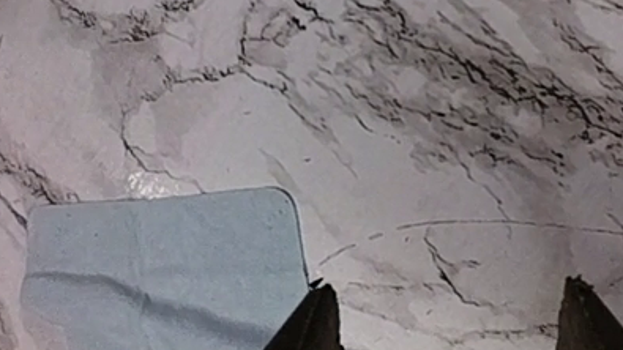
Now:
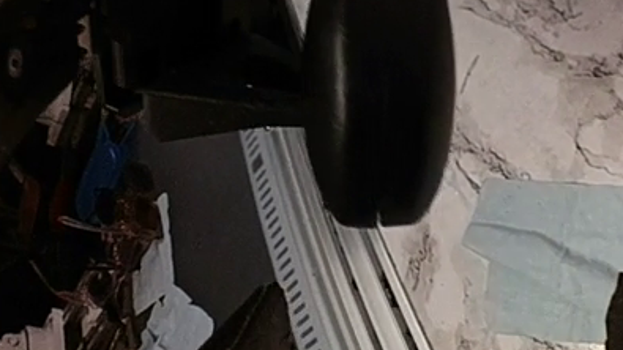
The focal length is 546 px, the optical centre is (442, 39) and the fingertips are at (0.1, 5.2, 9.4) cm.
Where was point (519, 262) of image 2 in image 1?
[95, 323]
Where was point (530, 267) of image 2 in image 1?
[109, 328]
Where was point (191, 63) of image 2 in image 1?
out of view
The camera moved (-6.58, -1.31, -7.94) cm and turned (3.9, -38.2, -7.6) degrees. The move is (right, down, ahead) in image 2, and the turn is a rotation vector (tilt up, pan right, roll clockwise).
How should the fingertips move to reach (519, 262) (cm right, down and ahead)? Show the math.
In image 1: (95, 323)
Lens distortion: too large to triangulate
Depth by eye ≈ 28.1 cm
Right of the camera ≈ 4.2 cm
Down from the camera ≈ 12.3 cm
Offset = (right, down, depth) - fingertips = (4.2, 12.3, 28.1) - (0.1, 5.2, 9.4) = (4.1, 7.1, 18.7) cm
If I closed now, would that point be between the fingertips? no
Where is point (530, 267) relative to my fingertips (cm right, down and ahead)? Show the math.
In image 1: (109, 328)
Lens distortion: too large to triangulate
Depth by eye ≈ 27.6 cm
Right of the camera ≈ 4.8 cm
Down from the camera ≈ 12.4 cm
Offset = (right, down, depth) - fingertips = (4.8, 12.4, 27.6) - (0.1, 5.2, 9.4) = (4.7, 7.2, 18.2) cm
If I closed now, would that point be between the fingertips? no
